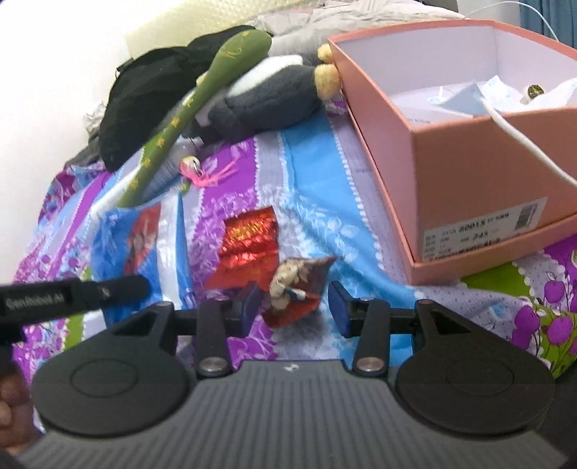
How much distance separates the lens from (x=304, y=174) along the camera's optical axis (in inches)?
12.10

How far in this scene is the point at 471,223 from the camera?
122 mm

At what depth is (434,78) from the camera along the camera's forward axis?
1.153ft

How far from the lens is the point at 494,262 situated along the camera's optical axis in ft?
0.474

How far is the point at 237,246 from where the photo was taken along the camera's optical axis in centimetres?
23.5

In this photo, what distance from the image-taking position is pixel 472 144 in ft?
0.298

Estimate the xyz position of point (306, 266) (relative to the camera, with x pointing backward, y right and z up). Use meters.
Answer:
(-0.145, 0.007, -0.023)

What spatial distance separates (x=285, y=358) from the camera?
16.2cm

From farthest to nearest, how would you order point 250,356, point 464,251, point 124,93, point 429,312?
point 124,93, point 250,356, point 464,251, point 429,312

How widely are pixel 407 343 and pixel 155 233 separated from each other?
19.9cm

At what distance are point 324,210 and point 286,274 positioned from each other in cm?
9.4

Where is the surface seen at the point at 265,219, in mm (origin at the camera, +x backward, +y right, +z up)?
(-246, -26, 4)

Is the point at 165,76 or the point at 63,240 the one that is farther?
the point at 165,76

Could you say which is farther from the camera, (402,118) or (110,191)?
(110,191)

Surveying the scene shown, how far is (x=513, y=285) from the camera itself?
5.39 inches

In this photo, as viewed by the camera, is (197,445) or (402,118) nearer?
(197,445)

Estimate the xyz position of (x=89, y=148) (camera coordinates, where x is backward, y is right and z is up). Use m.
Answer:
(-0.785, -0.786, 0.292)

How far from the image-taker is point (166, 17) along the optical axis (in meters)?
1.316

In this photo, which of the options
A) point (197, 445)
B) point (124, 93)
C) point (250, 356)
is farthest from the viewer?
point (124, 93)

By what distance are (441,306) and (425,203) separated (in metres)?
0.052

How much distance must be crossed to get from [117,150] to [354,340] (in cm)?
70.1

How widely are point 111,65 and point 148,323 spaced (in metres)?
2.340

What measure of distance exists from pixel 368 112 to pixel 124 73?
2.596 feet
